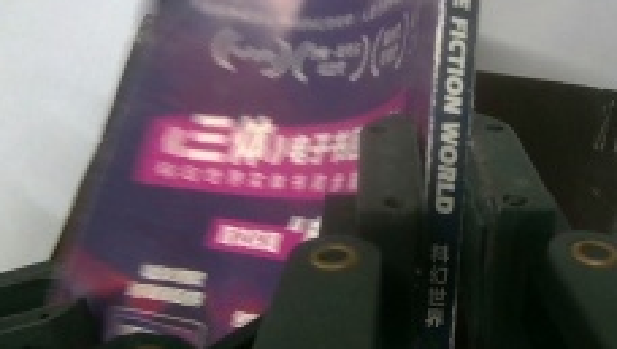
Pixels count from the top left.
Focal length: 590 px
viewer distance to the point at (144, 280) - 0.21 m
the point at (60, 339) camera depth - 0.20 m
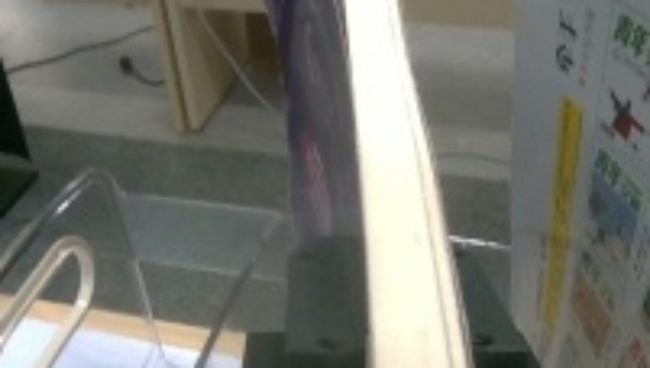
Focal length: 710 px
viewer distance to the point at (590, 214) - 0.19 m
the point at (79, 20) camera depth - 2.30 m
